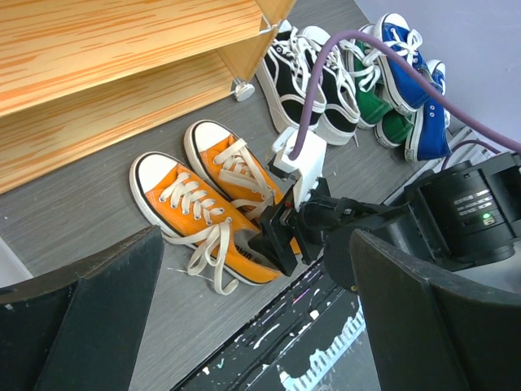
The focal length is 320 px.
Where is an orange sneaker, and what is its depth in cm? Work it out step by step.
Location: (194, 217)
Endpoints: (131, 169), (260, 283)
Apparent span = sqrt((260 - 131)**2 + (283 - 169)**2) = 172 px
Real span ~ 22.9 cm
Depth = focal length * real span / apparent span = 320 * 22.9 / 172 = 42.6 cm
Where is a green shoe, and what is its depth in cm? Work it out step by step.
Location: (395, 126)
Endpoints: (383, 117), (406, 138)
Apparent span = sqrt((406 - 383)**2 + (138 - 117)**2) = 31 px
Real span ~ 5.8 cm
Depth = focal length * real span / apparent span = 320 * 5.8 / 31 = 59.9 cm
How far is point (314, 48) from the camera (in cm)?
58.1
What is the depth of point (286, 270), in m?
0.38
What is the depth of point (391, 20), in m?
0.66
